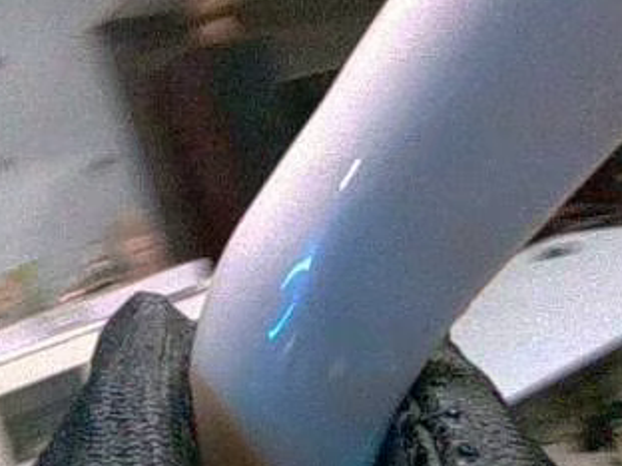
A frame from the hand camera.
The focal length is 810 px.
[request] In this image, is the point at (549, 16) over 4 cm away from the camera?
[reply] Yes
[request] Estimate depth: the point at (369, 367). Reply in plain English.
[reply] About 7.2 cm.
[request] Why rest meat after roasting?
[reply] Resting lets the juices settle back through the meat so it stays moist when cut.
[request] camera to the point at (274, 365) distance pls
Reply in plain English.
[reply] It's roughly 7.2 cm from the lens.
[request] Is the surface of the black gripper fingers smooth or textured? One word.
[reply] Textured
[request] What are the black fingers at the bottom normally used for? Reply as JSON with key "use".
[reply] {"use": "gripping and holding objects"}
[request] What's the straight distance from the point at (417, 249) over to the point at (491, 170)? Reply in plain English.
[reply] Around 0.9 cm.
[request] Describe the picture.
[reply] A smooth, shiny, pale curved object fills the middle of the view between two black textured gripper fingers, with a blurry, cluttered background behind it.
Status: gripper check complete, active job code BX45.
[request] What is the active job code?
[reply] The active job code is BX45.
